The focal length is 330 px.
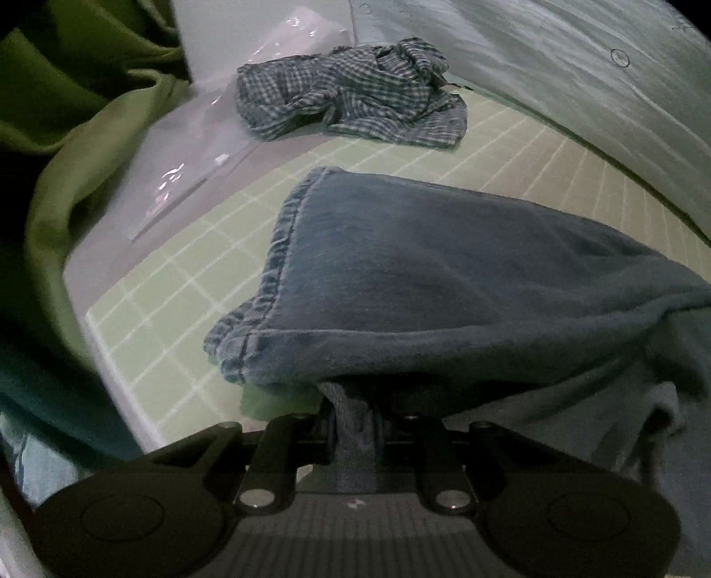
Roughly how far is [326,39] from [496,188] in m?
0.454

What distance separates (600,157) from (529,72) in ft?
0.556

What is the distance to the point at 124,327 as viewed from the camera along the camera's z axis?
0.221 m

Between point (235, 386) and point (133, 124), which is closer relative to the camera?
point (235, 386)

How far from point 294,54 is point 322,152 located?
11.25 inches

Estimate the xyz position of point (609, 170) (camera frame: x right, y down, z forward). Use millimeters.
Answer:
(387, -224, 338)

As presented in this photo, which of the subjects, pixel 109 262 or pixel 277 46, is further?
pixel 277 46

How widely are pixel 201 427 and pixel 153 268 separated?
0.153m

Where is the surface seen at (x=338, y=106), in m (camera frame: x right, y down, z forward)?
(-0.011, -0.267, 0.351)

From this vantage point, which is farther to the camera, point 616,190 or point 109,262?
point 616,190

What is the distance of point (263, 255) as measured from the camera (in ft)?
0.826

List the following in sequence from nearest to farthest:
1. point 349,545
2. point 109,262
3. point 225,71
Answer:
point 349,545 → point 109,262 → point 225,71

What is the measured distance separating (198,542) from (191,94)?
54.6 centimetres

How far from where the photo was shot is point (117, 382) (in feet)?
0.646

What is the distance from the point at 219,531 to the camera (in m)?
0.048

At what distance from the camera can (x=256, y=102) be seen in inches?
13.46

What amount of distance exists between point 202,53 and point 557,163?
559 millimetres

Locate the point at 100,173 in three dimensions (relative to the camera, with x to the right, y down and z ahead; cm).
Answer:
(-28.3, -17.0, 27.6)

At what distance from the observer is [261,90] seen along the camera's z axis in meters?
0.337

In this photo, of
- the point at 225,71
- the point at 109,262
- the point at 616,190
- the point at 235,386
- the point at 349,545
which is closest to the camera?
the point at 349,545

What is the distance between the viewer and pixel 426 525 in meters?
0.051

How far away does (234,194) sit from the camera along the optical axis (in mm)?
299

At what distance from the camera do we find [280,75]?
36.1 centimetres
